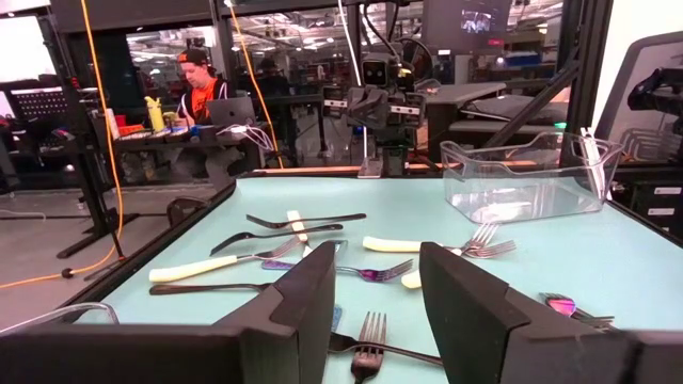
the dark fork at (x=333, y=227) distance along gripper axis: 400 millimeters
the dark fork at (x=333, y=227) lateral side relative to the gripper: Left
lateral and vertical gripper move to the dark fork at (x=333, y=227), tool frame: Left: 29 millimeters, then down: 179 millimeters
